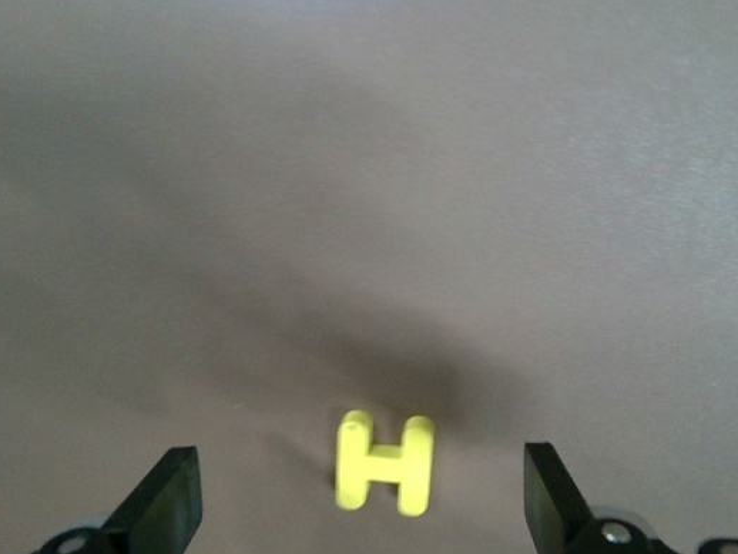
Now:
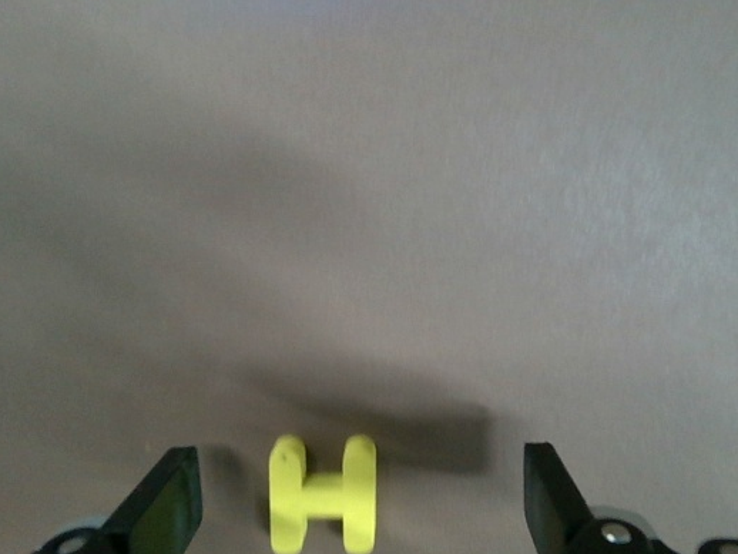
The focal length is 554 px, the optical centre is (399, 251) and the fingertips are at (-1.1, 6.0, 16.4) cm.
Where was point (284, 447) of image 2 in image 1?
[353, 419]
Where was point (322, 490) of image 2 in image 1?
[384, 458]
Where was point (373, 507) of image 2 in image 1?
[428, 476]
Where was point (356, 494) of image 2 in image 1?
[413, 465]
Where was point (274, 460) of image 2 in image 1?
[343, 428]
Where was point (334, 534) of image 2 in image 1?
[393, 495]
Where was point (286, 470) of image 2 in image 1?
[354, 438]
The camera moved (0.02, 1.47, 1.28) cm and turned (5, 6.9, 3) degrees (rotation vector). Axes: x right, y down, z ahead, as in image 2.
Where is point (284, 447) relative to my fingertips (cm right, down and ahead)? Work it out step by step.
Match in image 1: (353, 419)
Lens distortion: small
Corrected for the turn = (353, 419) rotated by (-5, -6.9, -3) degrees = (293, 481)
Shift in y = 481 − 447 = 34 px
Pixels from centre = 481 − 251 = 230 px
Depth = (focal length × move down − pixels from centre × move ahead) / shift = (554 × 1.47 − 230 × 1.28) / 34 = (814.38 − 294.4) / 34 = 519.98 / 34 = 15.3 cm
Right of the camera = (x − centre x) × depth / focal length = (284 − 399) × 15.3 / 554 = -3.2 cm
Down from the camera = (y − centre y) × depth / focal length = (447 − 251) × 15.3 / 554 = 5.4 cm
From the fingertips = (right, down, depth) − fingertips = (-3.2, 5.4, 15.3) − (-1.1, 6.0, 16.4) = (-2.1, -0.6, -1.1) cm
Between the fingers? maybe
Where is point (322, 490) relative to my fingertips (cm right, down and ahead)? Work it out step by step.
Match in image 1: (384, 458)
Lens distortion: small
Corrected for the turn = (384, 458) rotated by (-5, -6.9, -3) degrees = (328, 520)
Shift in y = 520 − 490 = 30 px
Pixels from centre = 520 − 251 = 269 px
Depth = (focal length × move down − pixels from centre × move ahead) / shift = (554 × 1.47 − 269 × 1.28) / 30 = (814.38 − 344.32) / 30 = 470.06 / 30 = 15.7 cm
Right of the camera = (x − centre x) × depth / focal length = (322 − 399) × 15.7 / 554 = -2.2 cm
Down from the camera = (y − centre y) × depth / focal length = (490 − 251) × 15.7 / 554 = 6.8 cm
From the fingertips = (right, down, depth) − fingertips = (-2.2, 6.8, 15.7) − (-1.1, 6.0, 16.4) = (-1.1, 0.8, -0.7) cm
Between the fingers? yes
